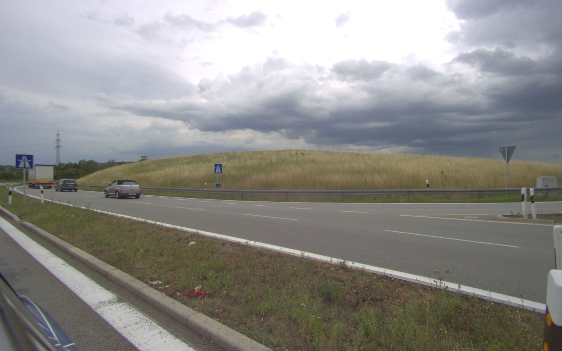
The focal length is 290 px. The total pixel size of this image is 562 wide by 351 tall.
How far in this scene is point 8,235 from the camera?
7.66m

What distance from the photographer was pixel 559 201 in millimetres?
16593

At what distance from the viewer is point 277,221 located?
32.9ft

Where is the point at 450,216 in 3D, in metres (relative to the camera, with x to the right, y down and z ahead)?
(6.45, 1.52, 10.81)

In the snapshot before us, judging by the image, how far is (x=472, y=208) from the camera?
1403cm

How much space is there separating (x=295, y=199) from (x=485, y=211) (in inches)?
516

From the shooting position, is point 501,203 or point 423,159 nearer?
point 501,203

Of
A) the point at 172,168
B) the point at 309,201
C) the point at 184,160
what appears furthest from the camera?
the point at 184,160

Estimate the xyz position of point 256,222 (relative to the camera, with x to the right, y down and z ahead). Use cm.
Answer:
(-68, 157, 988)

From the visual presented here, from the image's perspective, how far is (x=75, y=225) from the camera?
348 inches

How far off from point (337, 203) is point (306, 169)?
47.0 ft

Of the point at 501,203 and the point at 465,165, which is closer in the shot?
the point at 501,203

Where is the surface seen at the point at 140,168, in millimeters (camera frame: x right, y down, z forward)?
(-26706, -1185, 57051)

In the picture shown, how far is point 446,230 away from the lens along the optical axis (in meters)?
8.01

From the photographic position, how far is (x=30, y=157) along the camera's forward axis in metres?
17.5

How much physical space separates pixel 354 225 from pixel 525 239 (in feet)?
13.4

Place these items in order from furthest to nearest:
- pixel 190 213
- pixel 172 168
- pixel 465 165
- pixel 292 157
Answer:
1. pixel 172 168
2. pixel 292 157
3. pixel 465 165
4. pixel 190 213

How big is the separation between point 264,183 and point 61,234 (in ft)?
73.5

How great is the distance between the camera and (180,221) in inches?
395

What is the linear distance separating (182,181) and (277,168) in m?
12.3

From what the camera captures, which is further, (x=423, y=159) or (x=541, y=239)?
(x=423, y=159)

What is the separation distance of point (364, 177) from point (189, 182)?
840 inches

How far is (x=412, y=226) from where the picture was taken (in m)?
8.65
